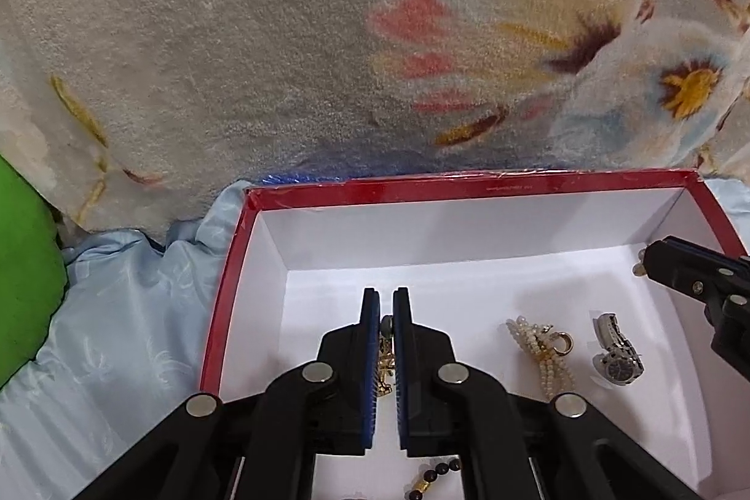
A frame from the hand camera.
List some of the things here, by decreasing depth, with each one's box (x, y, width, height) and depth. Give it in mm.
1. pearl bracelet: [507, 317, 67, 83], 218 mm
2. silver watch: [593, 313, 51, 73], 203 mm

